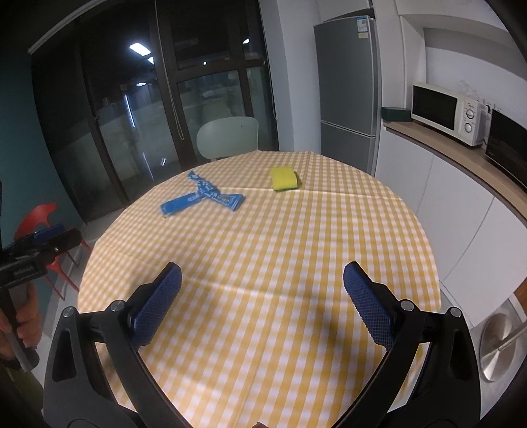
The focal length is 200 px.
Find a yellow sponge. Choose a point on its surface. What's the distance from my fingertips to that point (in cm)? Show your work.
Where the fingertips would meet: pixel (264, 266), depth ≈ 12.9 cm
Yellow sponge: pixel (282, 175), depth ≈ 48.2 cm
Ahead = object depth − fingertip depth = 48.2 − 12.9 = 35.3 cm
Right of the fingertips ≈ 4.6 cm
Down from the fingertips ≈ -11.9 cm
Distance = √(ahead² + right² + down²) = √(35.3² + 4.6² + (-11.9)²) = 37.5 cm
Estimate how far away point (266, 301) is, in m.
0.264
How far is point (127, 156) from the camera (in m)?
1.711
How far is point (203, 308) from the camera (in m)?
0.263
